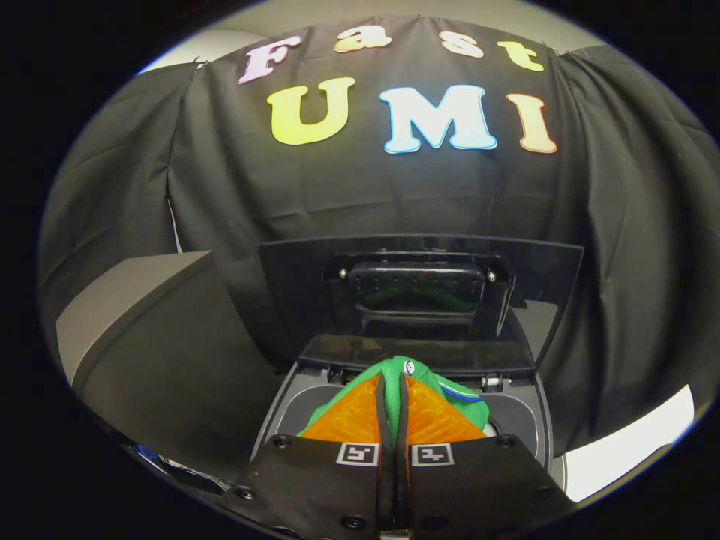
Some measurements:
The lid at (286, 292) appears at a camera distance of 12 inches.
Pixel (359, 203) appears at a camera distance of 31 inches.
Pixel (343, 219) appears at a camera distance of 32 inches.
